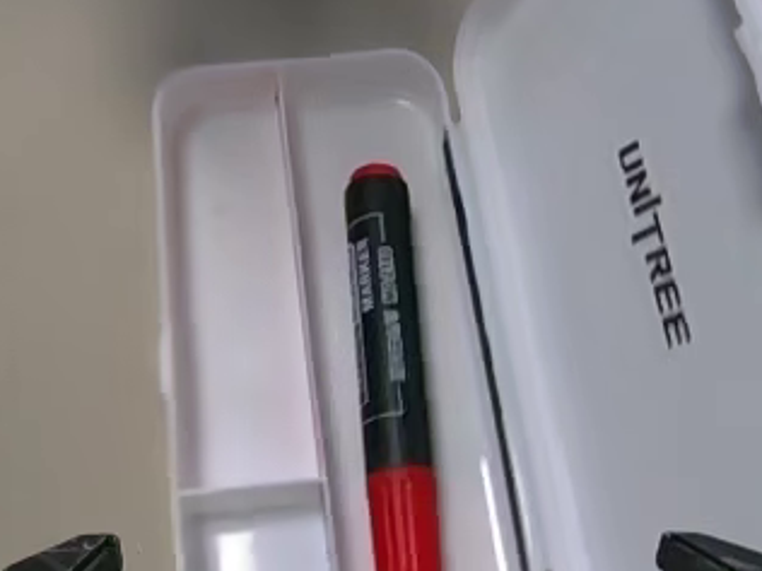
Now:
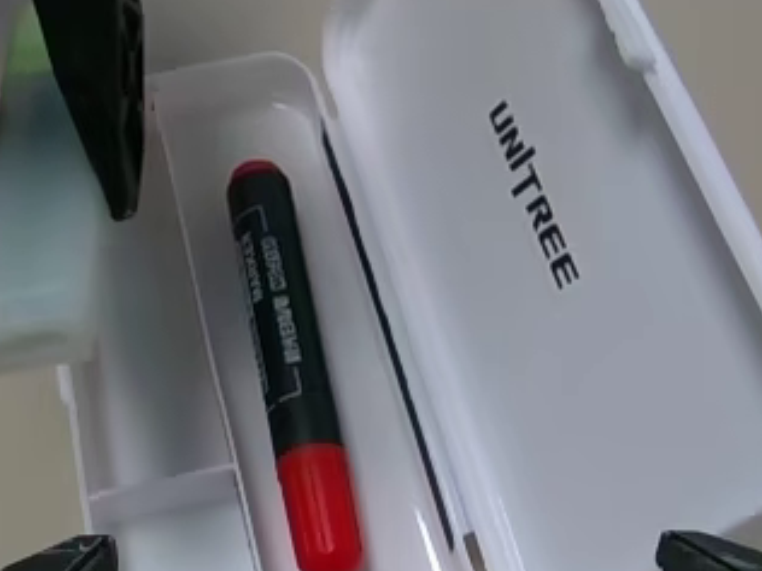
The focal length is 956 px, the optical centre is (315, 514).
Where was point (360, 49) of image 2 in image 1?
[493, 56]
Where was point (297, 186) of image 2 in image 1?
[415, 196]
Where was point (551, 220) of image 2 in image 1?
[669, 274]
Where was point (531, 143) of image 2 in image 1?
[659, 191]
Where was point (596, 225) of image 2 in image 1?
[716, 290]
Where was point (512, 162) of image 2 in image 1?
[636, 207]
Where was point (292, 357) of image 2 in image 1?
[398, 375]
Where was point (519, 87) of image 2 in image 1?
[655, 134]
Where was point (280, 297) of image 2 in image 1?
[391, 311]
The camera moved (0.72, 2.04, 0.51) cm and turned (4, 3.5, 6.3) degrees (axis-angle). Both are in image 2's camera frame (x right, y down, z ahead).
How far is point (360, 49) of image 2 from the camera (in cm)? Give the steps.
Match in image 1: (493, 56)
Lens distortion: small
Corrected for the turn = (493, 56) rotated by (-4, -3.5, -6.3) degrees = (383, 126)
Shift in y = 126 - 49 = 77 px
Pixels from centre = 126 - 514 = -388 px
Depth = (focal length * move down - pixels from centre * move ahead) / shift = (956 * 2.04 - (-388) * 0.51) / 77 = (1950.24 - (-197.88)) / 77 = 2148.12 / 77 = 27.9 cm
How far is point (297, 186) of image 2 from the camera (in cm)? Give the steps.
Match in image 1: (415, 196)
Lens distortion: small
Corrected for the turn = (415, 196) rotated by (-4, -3.5, -6.3) degrees = (324, 264)
Shift in y = 264 - 186 = 78 px
Pixels from centre = 264 - 514 = -250 px
Depth = (focal length * move down - pixels from centre * move ahead) / shift = (956 * 2.04 - (-250) * 0.51) / 78 = (1950.24 - (-127.5)) / 78 = 2077.74 / 78 = 26.6 cm
